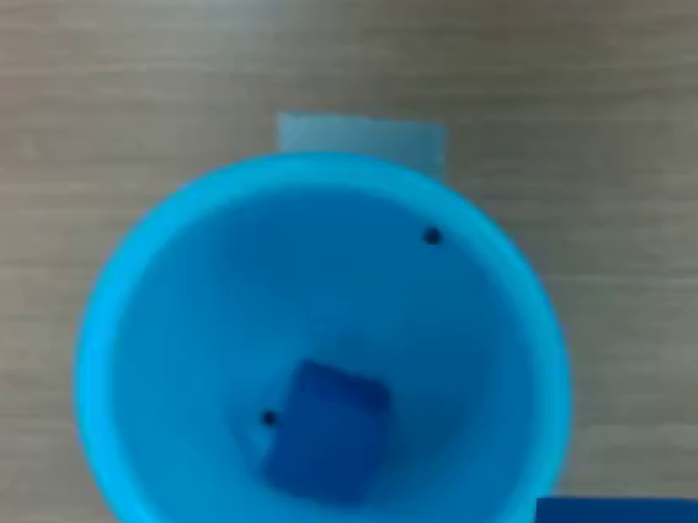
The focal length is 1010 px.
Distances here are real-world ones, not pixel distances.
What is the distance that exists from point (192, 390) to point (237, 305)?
0.026m

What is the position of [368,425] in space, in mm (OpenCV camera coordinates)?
(5, 40, 248)

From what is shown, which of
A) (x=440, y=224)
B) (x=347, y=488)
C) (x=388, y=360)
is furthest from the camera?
(x=388, y=360)

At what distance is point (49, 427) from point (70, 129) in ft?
0.274

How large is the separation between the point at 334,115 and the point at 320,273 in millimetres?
42

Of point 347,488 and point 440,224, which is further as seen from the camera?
point 347,488

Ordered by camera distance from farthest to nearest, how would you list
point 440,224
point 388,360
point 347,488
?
point 388,360, point 347,488, point 440,224

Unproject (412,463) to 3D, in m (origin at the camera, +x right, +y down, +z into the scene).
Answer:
(0.016, 0.053, 0.264)

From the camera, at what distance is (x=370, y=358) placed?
0.900 ft

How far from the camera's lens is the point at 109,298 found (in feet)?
0.680

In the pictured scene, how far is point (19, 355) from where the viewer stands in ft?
0.951

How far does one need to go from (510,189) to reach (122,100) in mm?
106

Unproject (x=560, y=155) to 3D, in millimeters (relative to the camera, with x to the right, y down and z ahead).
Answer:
(56, -28, 268)

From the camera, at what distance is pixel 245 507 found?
245 millimetres

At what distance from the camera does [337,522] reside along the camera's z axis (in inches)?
9.78

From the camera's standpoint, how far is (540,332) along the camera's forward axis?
0.655 feet

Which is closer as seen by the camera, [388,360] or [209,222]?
[209,222]

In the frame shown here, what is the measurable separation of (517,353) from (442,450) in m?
0.047

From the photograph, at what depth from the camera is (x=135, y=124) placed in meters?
0.277

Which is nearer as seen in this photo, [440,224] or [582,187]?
[440,224]

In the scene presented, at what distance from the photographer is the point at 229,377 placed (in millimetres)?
272

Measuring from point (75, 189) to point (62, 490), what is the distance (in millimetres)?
86

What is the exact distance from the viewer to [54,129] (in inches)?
11.00
